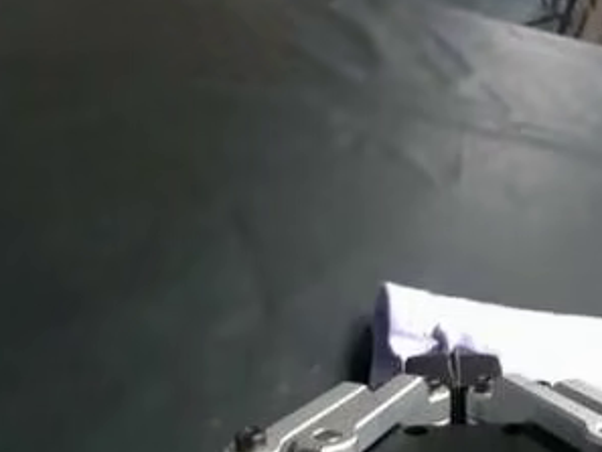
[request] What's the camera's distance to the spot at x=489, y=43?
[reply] 52.3 centimeters.
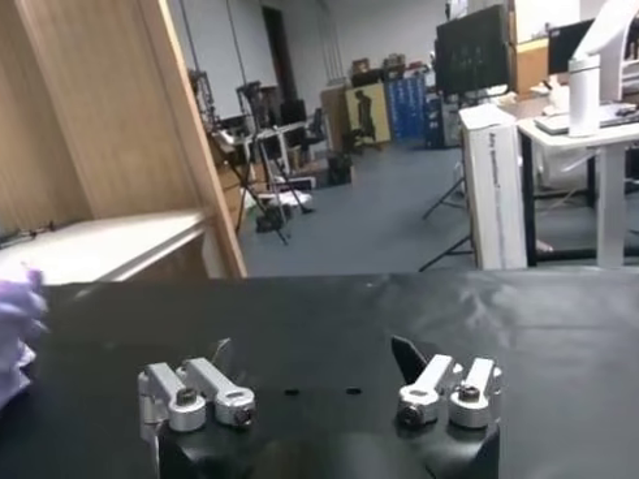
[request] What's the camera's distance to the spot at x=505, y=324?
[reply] 43.2 centimeters.
